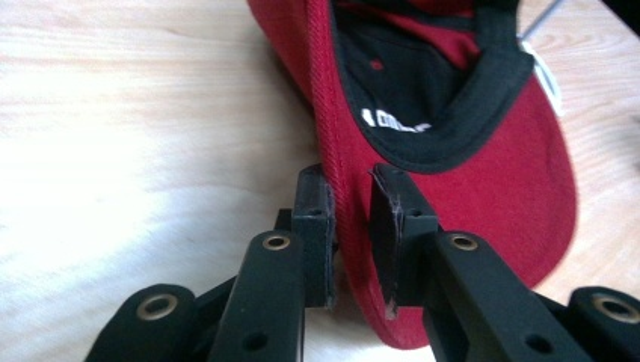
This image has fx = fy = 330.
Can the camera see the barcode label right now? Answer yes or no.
no

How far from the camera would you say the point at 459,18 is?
24.6 cm

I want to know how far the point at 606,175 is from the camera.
25.7 cm

